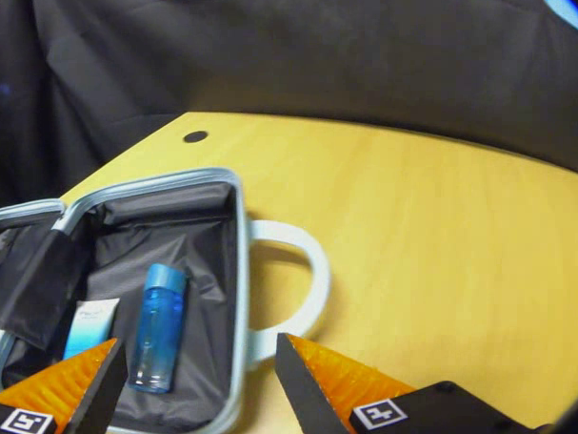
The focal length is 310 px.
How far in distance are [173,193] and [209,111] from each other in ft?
1.33

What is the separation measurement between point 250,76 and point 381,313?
20.47 inches

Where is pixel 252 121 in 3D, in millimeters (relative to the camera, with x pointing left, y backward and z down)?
(68, -622, -228)

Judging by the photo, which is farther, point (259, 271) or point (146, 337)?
point (259, 271)

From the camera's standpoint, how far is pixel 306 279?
30.8 centimetres

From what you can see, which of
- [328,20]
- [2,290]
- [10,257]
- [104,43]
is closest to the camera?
[2,290]

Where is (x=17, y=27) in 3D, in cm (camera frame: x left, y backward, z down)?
(69.3, -44.2, -63.6)

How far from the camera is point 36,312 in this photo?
0.656ft

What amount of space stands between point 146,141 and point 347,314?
1.929ft

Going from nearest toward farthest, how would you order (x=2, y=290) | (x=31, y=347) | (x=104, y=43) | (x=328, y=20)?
(x=31, y=347)
(x=2, y=290)
(x=328, y=20)
(x=104, y=43)

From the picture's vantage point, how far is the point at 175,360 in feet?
0.76

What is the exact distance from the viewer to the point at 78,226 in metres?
0.31

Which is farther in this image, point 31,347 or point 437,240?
point 437,240

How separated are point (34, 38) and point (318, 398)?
3.464ft

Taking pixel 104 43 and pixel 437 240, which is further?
pixel 104 43

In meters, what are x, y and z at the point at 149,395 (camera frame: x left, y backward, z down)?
(0.105, -0.202, 0.175)

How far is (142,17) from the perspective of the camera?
1.587ft

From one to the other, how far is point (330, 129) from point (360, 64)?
154 millimetres

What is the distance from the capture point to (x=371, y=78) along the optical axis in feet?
1.56

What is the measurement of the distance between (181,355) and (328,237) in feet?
0.69

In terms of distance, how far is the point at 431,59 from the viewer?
0.41m

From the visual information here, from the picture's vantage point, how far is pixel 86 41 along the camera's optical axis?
565 millimetres

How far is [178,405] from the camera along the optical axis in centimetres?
19.6
